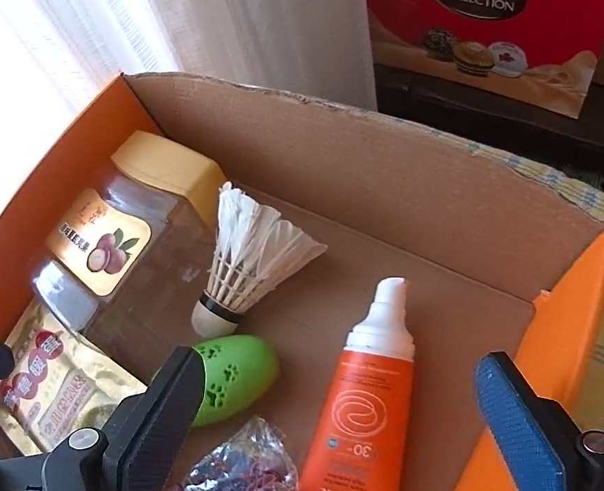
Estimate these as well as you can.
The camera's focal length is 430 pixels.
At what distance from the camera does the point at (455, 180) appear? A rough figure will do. 17 cm
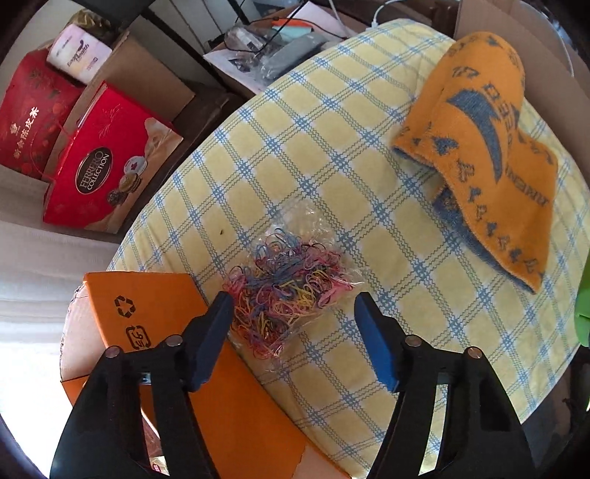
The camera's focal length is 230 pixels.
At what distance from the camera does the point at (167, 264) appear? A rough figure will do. 18 cm
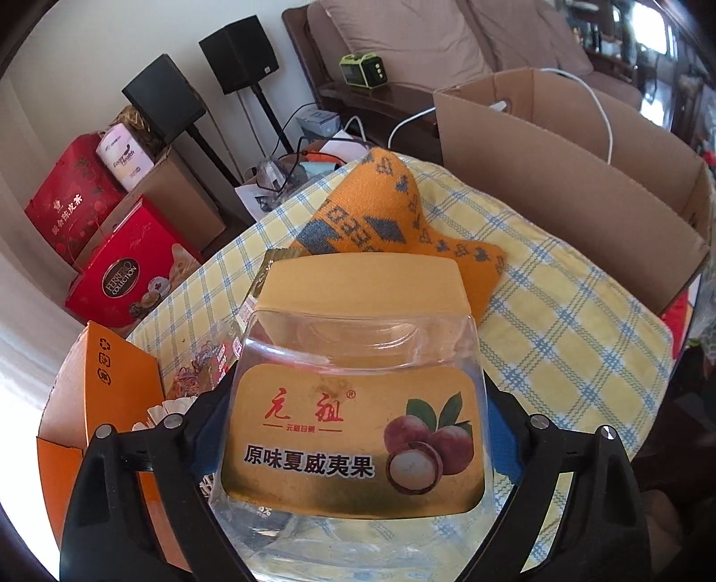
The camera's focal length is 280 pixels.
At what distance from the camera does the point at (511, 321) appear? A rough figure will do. 16 cm
